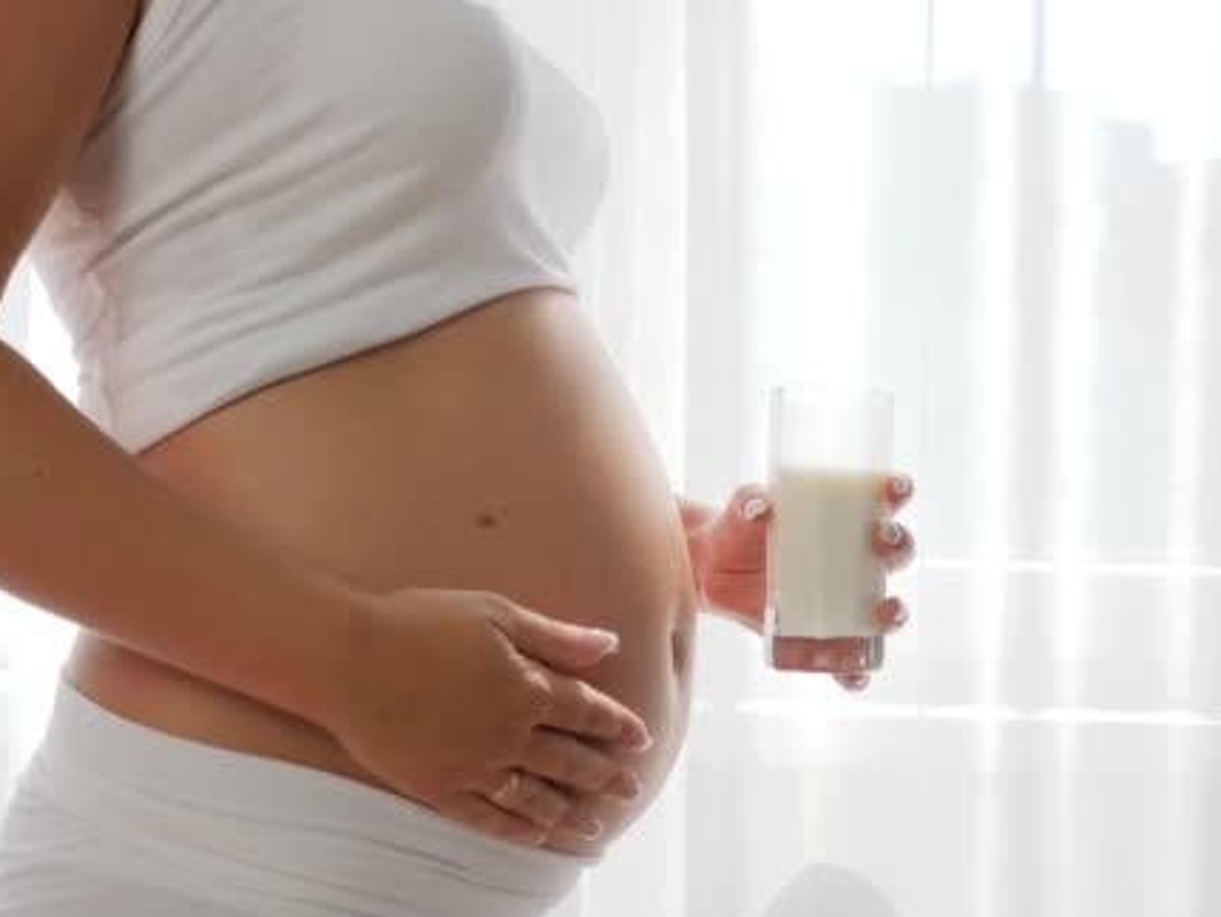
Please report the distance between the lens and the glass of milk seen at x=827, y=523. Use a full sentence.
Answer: The scene depth at the glass of milk seen at x=827, y=523 is 1.52 metres.
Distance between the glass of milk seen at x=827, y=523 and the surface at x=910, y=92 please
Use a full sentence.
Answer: The vector from the glass of milk seen at x=827, y=523 to the surface at x=910, y=92 has a length of 0.57 metres.
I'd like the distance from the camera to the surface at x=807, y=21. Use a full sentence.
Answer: From where the picture was taken, the surface at x=807, y=21 is about 2.01 metres away.
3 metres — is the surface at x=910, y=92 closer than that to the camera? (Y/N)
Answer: Y
